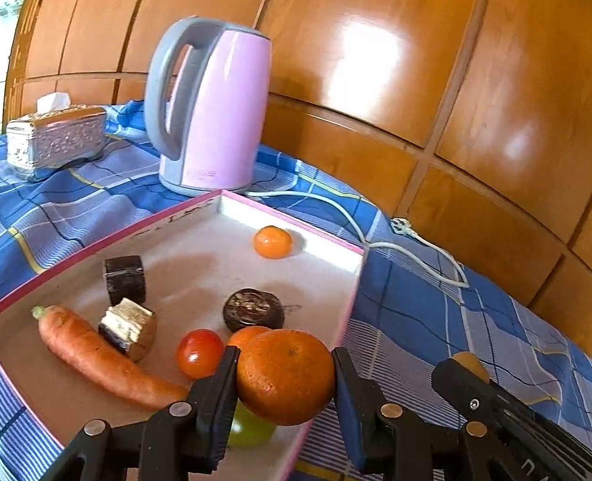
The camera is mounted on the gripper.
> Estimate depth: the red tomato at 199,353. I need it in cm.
14.2
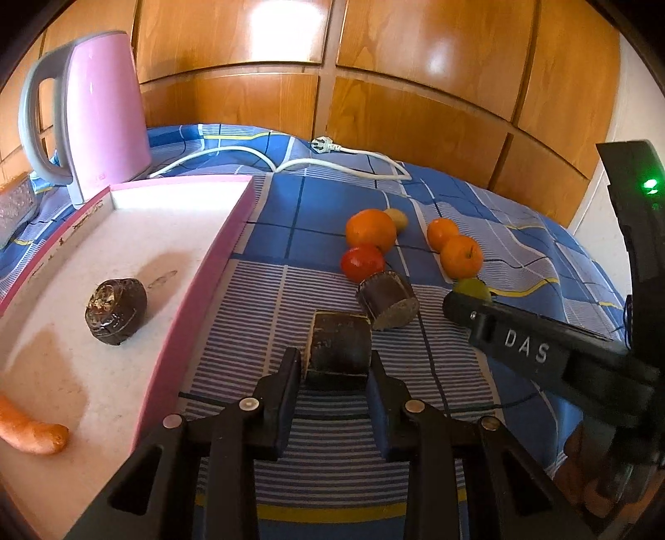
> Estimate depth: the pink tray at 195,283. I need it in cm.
11.2
